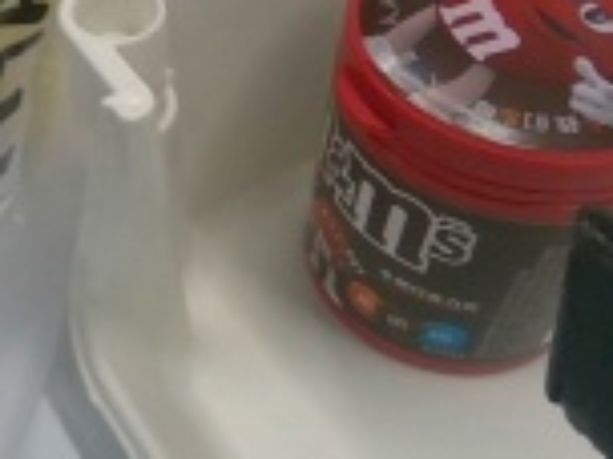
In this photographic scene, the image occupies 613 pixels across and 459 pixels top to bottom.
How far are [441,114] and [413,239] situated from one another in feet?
0.095

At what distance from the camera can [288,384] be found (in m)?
0.199

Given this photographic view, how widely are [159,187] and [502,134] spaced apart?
0.056 m

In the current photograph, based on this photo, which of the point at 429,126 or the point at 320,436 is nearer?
the point at 429,126

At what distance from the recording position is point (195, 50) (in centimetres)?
17.9

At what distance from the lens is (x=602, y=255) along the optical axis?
0.096m

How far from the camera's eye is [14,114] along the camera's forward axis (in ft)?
0.592

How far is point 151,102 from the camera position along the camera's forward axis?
13.9 cm

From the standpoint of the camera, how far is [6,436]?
177mm

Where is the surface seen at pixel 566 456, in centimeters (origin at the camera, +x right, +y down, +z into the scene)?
(5.2, 4.7, 20.1)

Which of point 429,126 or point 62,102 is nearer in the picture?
point 429,126

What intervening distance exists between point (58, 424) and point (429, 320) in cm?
8.1

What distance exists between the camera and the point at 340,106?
0.539ft

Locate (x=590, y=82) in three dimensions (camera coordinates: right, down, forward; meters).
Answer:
(0.045, -0.024, 0.157)

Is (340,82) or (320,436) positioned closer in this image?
(340,82)

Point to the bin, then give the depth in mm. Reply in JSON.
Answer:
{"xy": [139, 34], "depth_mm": 158}

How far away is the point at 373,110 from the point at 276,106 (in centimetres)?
5.5

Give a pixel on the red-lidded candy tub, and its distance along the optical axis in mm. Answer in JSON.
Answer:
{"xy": [514, 146], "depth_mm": 150}

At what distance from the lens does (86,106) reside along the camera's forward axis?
0.156 m
